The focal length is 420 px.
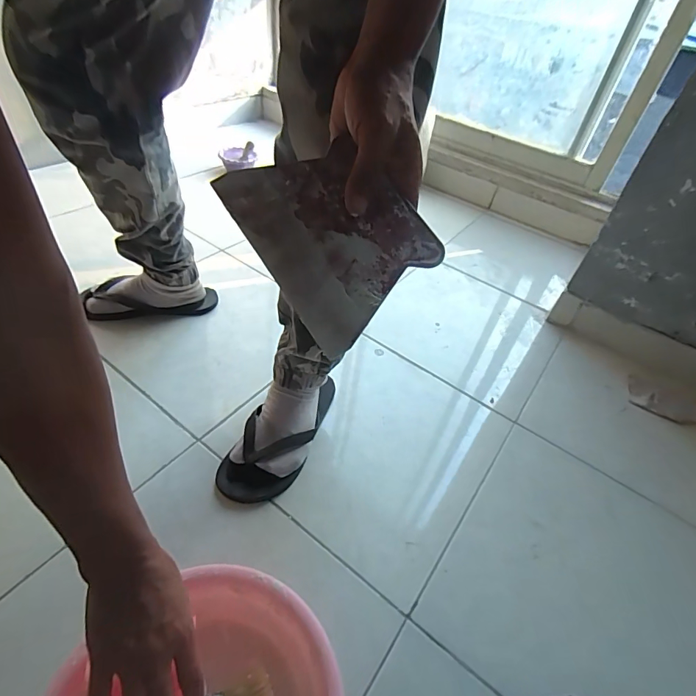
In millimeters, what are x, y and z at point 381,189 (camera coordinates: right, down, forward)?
(26, -124, 323)

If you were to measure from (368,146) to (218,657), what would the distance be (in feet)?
1.71

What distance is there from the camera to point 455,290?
1.05 metres

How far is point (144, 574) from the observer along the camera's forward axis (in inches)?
14.40

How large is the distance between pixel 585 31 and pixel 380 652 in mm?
1502

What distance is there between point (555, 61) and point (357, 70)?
1.24 meters

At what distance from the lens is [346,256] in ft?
1.03

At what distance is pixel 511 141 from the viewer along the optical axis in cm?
136.0

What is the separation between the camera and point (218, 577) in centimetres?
46.9

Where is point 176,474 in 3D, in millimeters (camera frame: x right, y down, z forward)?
(-263, 194, 638)

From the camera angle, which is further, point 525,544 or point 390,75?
point 525,544

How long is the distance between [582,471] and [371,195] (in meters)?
0.66

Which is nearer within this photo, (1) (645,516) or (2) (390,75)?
(2) (390,75)

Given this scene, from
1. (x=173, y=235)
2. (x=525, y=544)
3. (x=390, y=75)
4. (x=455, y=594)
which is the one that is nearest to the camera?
(x=390, y=75)

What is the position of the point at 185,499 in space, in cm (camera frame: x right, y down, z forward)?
(-23.6, 22.1, 60.4)

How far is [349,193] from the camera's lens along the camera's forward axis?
31.7cm

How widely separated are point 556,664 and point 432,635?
0.16m

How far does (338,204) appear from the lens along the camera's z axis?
1.072 ft

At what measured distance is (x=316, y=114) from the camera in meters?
0.38

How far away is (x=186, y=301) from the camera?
879mm

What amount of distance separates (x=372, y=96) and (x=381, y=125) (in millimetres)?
22

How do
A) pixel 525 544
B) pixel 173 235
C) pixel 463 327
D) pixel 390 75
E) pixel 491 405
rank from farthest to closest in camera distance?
1. pixel 463 327
2. pixel 491 405
3. pixel 173 235
4. pixel 525 544
5. pixel 390 75

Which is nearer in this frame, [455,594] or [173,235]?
[455,594]
